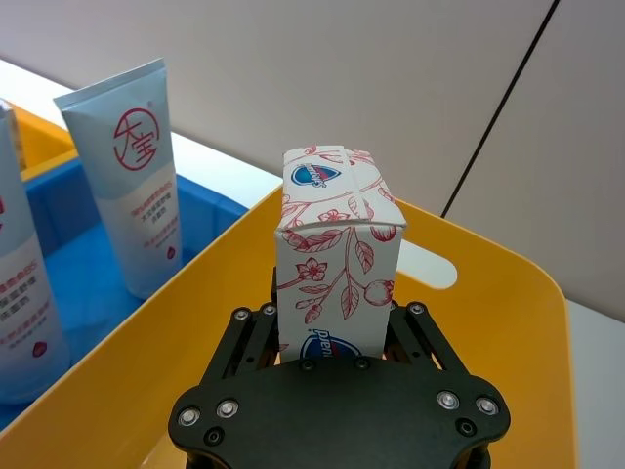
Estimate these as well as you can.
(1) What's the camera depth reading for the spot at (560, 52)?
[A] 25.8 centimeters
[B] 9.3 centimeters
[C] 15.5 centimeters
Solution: A
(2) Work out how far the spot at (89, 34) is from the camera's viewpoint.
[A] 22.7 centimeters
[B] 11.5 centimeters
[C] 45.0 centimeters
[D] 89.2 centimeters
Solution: C
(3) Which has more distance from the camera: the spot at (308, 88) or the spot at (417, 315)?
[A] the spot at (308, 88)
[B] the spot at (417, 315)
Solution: A
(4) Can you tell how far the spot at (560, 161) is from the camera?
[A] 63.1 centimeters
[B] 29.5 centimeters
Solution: B
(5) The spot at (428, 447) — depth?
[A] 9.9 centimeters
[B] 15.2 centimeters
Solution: A
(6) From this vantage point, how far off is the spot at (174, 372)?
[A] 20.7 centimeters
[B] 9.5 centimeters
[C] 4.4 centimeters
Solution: A
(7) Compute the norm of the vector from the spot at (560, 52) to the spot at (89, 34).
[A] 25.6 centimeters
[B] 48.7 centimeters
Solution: B
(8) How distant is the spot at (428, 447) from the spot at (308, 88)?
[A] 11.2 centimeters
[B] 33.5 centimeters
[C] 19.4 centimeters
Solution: B
